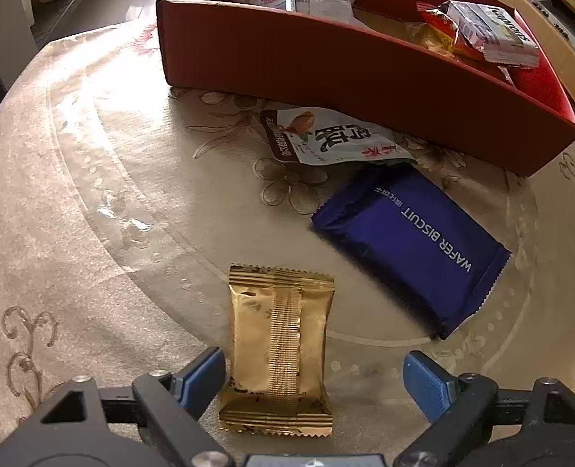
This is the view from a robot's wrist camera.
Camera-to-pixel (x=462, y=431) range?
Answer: The camera is 62 mm from pixel (x=462, y=431).
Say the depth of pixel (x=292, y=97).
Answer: Pixel (x=292, y=97) sits about 210 mm away.
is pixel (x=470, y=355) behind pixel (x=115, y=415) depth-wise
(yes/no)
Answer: yes
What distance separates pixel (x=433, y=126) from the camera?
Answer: Maybe 208 mm.
